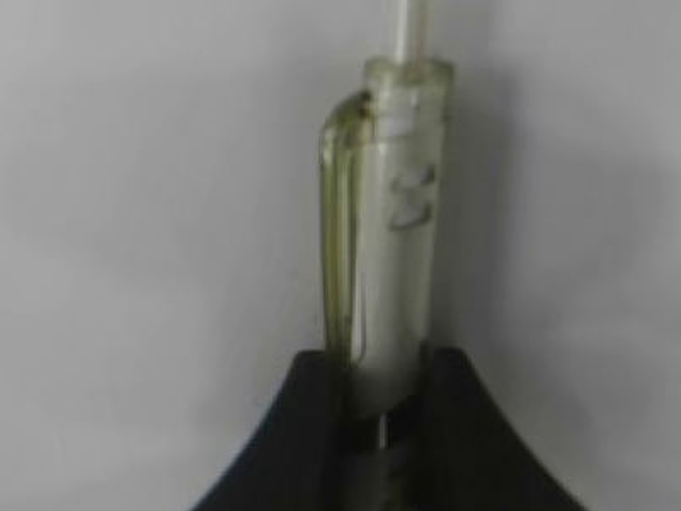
what depth is the pale yellow-green pen at (397,198) at
A. 9.8 centimetres
B. 2.7 centimetres
C. 5.1 centimetres
D. 18.6 centimetres
Answer:
A
quick q: pixel (218,438) under 10 centimetres from the cam?
A. Yes
B. No
Answer:
B
Pixel (363,40) — depth?
A. 10.3 centimetres
B. 20.5 centimetres
Answer:
A
Guess how far pixel (336,271) is from the lens.
A. 2.2 centimetres
B. 1.0 centimetres
C. 10.3 centimetres
D. 4.8 centimetres
Answer:
C
How far are pixel (5,256) and the pale yellow-green pen at (397,198) from each other?
A. 10.8 centimetres
B. 5.9 centimetres
Answer:
B
Say how far pixel (114,361) is from pixel (363,40).
A. 3.5 centimetres
B. 2.0 centimetres
C. 6.1 centimetres
Answer:
C
Using depth, how far is pixel (111,80) from pixel (336,271)?
A. 6.6 centimetres
B. 3.9 centimetres
C. 11.4 centimetres
Answer:
B
